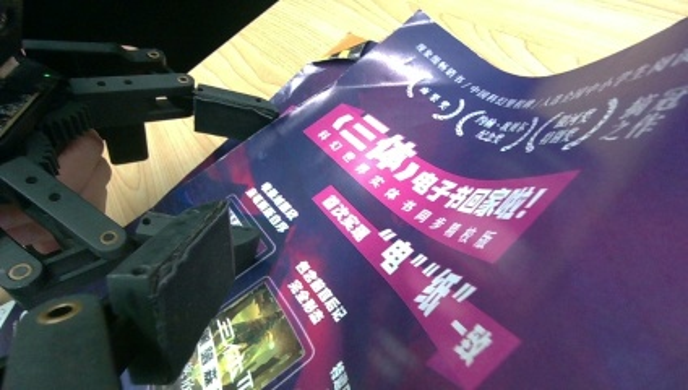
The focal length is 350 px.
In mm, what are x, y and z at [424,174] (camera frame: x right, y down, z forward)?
(32, -8, 139)

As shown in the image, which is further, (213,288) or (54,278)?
(54,278)

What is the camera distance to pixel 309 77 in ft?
0.65

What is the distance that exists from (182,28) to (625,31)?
4.092ft

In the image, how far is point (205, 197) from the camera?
0.17m

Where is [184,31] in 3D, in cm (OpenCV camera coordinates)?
(-51.5, -53.0, 113.6)

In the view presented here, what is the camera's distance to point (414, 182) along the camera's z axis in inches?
5.42

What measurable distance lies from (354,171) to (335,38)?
15.7 centimetres

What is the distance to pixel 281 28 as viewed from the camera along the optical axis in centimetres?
30.2

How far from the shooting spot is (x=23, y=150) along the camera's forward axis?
0.12 m

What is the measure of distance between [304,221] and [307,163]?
0.03 m

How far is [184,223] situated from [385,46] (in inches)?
5.31

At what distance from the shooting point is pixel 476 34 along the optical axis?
20.9 cm

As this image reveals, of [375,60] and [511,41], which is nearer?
[375,60]

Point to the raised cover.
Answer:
(487,212)

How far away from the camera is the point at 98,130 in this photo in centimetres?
16.3

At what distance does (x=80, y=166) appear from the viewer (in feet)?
0.51
